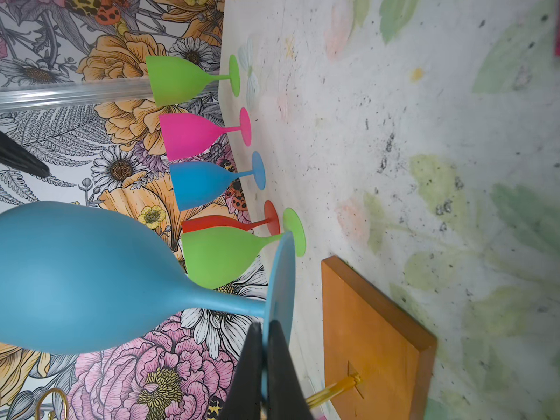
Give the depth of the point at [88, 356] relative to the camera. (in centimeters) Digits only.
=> 50.5
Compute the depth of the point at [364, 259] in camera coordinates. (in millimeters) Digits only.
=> 239
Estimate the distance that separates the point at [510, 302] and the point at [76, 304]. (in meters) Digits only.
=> 0.216
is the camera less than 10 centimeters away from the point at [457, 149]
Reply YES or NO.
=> NO
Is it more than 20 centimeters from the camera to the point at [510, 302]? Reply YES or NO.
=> NO
